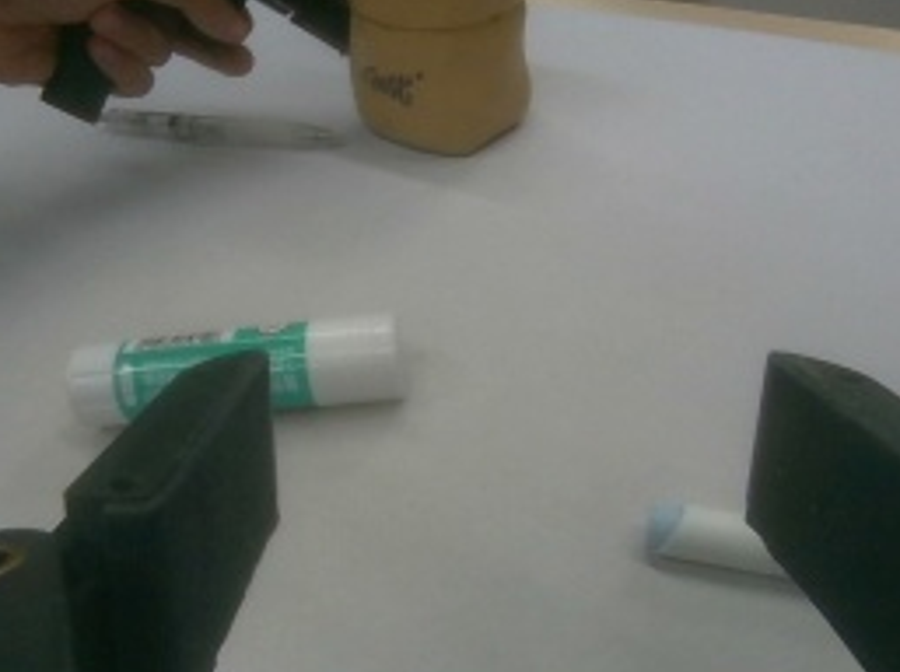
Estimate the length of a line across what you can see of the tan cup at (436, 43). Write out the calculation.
Real size ≈ 7.5 cm
Endpoints: (351, 43), (523, 43)
Size in the image = 523 − 351 = 172 px
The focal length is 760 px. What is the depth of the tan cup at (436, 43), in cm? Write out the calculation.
Depth = focal length × real size / size in the image = 760 × 7.5 / 172 = 33.1 cm
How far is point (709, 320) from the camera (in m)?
0.248
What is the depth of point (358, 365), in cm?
21.8
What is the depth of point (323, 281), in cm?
28.5
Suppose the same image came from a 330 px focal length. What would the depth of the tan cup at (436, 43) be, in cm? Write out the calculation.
Depth = focal length × real size / size in the image = 330 × 7.5 / 172 = 14.4 cm
